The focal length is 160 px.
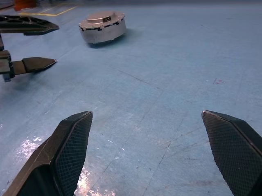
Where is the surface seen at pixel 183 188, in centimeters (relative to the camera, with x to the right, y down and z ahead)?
(4.0, 6.7, 11.9)

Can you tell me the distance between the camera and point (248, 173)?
6.4 centimetres

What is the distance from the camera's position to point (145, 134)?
15.9cm

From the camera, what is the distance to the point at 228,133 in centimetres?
7.6

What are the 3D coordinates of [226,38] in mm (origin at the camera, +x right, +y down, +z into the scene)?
(163, -102, 269)

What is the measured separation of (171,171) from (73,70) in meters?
0.231

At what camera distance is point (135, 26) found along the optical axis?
14.99 inches

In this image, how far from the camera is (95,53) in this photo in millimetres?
313

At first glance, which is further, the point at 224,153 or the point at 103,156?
the point at 103,156

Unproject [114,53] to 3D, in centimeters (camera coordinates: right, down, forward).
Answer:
(-2.8, -8.3, 29.9)

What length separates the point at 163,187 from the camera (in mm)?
122

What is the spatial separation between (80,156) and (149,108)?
114mm

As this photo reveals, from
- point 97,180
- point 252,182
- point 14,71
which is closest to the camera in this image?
point 252,182

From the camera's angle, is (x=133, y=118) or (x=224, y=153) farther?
(x=133, y=118)

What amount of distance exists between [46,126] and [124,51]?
0.183m

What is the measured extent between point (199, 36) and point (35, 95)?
0.296 m

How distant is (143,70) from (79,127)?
0.177 m

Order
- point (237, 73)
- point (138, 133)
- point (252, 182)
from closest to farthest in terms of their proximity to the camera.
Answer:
point (252, 182) → point (138, 133) → point (237, 73)

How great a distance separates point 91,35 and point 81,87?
0.124 metres

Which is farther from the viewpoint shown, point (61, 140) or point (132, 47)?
point (132, 47)

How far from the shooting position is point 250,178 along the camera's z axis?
6.3 cm

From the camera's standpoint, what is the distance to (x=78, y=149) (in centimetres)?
7.8

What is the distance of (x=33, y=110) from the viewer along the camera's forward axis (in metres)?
0.223
